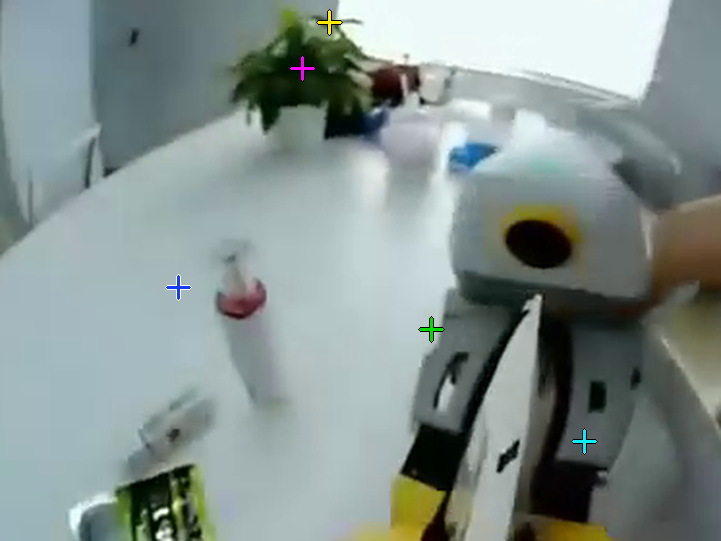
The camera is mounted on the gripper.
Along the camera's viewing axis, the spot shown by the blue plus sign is 22.1 inches out.
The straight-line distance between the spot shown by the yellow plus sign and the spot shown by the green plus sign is 34.3 inches.
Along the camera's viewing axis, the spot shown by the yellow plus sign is 36.3 inches out.
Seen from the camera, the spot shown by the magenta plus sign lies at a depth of 35.2 inches.
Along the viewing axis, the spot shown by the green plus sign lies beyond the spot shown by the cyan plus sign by 13.7 inches.
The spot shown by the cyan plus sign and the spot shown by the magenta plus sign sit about 38.4 inches from each other.
